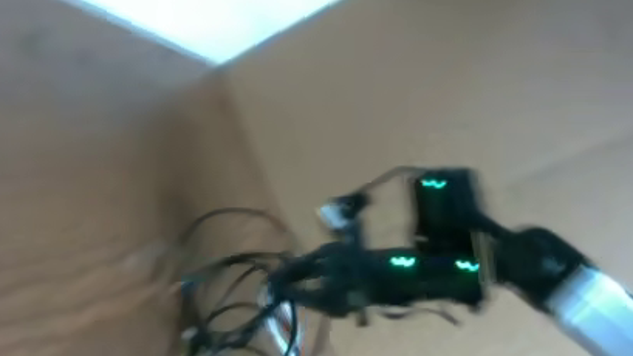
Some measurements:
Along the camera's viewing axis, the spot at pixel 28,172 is 380 mm out.
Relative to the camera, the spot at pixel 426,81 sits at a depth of 932 mm.
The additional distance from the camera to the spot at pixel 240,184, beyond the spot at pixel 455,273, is 370 mm.
